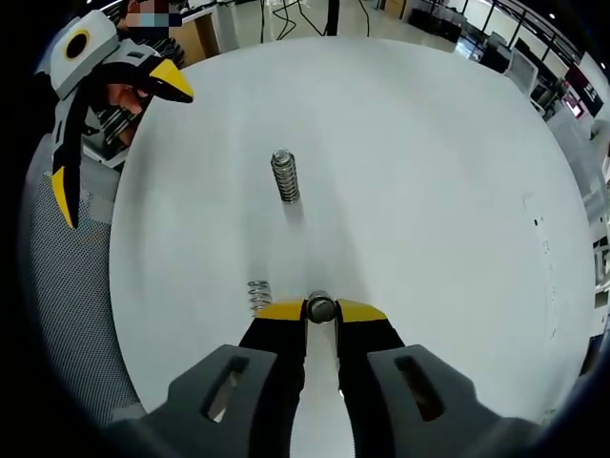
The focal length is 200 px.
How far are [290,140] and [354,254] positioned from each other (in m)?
0.132

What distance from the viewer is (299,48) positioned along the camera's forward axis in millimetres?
295

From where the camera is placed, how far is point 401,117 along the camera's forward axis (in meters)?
0.222

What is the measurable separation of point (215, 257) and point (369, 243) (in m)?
0.128

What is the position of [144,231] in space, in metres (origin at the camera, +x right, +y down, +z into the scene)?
(-0.180, 0.011, 0.162)

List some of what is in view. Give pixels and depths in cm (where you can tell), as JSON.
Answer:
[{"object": "loose spring", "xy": [258, 292], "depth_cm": 14.4}, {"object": "metal pin", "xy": [321, 305]}]

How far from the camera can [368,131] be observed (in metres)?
0.209

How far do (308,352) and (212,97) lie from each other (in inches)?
13.44

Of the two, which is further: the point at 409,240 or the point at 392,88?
the point at 392,88

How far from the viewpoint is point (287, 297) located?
0.143 m

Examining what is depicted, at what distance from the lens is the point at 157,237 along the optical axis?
16.0 centimetres

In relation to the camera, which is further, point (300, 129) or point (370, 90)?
point (370, 90)

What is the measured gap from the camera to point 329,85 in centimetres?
24.3

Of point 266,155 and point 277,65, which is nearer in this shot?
point 266,155

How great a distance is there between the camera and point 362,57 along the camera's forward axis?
0.921ft

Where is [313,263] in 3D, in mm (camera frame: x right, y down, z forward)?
(0, 33, 154)

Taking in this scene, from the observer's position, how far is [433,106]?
0.239 m

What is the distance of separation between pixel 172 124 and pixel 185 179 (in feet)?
0.418
